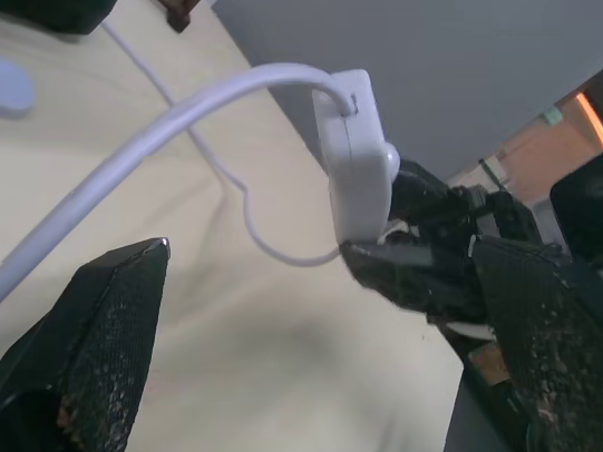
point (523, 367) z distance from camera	3.3 in
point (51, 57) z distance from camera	11.6 in
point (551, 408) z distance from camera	3.0 in
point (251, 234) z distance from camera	14.4 in
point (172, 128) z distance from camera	3.4 in
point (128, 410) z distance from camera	3.0 in
